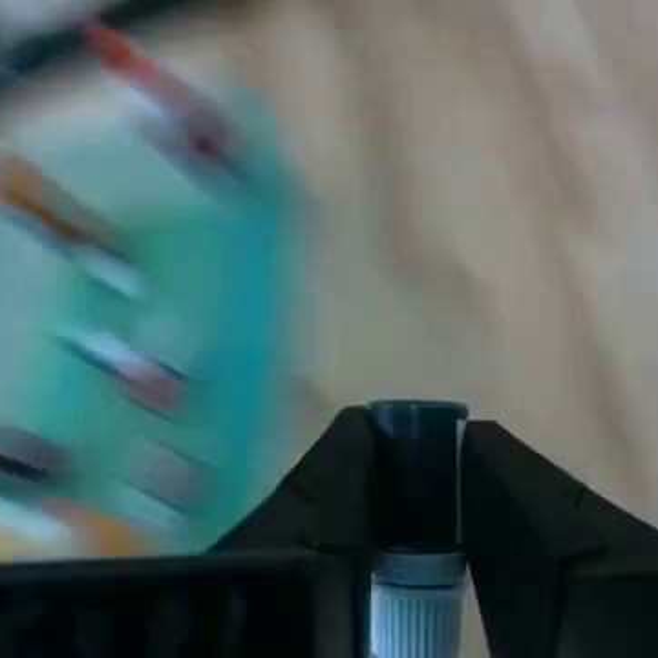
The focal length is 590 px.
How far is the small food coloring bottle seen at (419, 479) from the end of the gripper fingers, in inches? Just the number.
0.8
